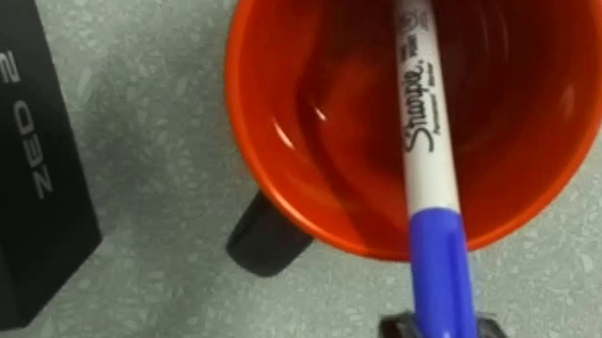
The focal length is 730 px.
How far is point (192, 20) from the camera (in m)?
0.248
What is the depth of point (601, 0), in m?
0.158
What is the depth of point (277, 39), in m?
0.208
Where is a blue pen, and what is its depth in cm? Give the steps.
Location: (439, 239)
Edge pixels: (407, 202), (457, 196)
Apparent size = √((457 - 407)² + (202 - 196)²) = 50 px
Actual size ≈ 1.2 cm
Distance from the camera = focal length · actual size / apparent size = 730 · 1.2 / 50 = 17.5 cm
